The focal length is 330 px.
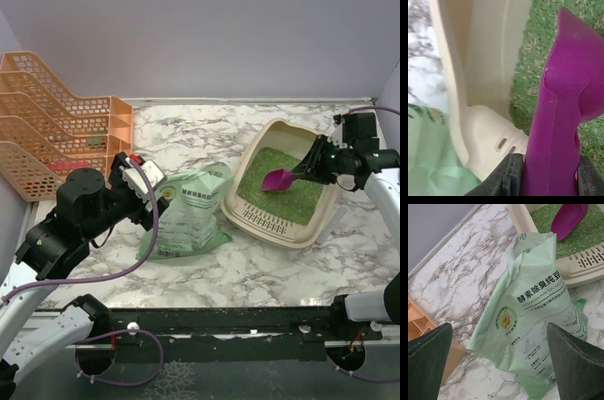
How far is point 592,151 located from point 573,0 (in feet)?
0.478

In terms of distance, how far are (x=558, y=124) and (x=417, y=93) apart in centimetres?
39.9

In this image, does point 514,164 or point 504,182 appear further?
point 514,164

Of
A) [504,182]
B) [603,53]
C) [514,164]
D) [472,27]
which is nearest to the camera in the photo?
[504,182]

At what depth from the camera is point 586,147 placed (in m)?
0.322

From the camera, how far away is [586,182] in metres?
0.102

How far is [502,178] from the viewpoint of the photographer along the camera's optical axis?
0.111 meters

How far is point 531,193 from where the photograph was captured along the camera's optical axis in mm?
114

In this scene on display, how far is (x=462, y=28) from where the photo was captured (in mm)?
281

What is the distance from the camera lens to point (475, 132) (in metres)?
0.309

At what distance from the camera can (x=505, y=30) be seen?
0.334 meters

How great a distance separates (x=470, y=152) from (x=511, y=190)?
0.214 metres

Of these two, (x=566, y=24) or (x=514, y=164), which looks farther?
(x=566, y=24)

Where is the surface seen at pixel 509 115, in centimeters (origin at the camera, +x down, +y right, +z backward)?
(2.0, 0.6, -37.9)

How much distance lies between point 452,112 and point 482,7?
3.76 inches

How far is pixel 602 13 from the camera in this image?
0.282 metres

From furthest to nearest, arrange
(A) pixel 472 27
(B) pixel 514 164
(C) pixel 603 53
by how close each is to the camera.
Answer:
(A) pixel 472 27 > (C) pixel 603 53 > (B) pixel 514 164

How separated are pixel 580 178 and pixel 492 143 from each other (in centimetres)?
20.1

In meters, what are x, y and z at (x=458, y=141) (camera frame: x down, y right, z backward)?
(0.041, -0.043, -0.313)

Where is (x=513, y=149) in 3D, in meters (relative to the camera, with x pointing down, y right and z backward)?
(0.046, 0.008, -0.296)

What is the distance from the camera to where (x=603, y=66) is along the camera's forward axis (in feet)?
0.608

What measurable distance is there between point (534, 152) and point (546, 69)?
0.065 metres
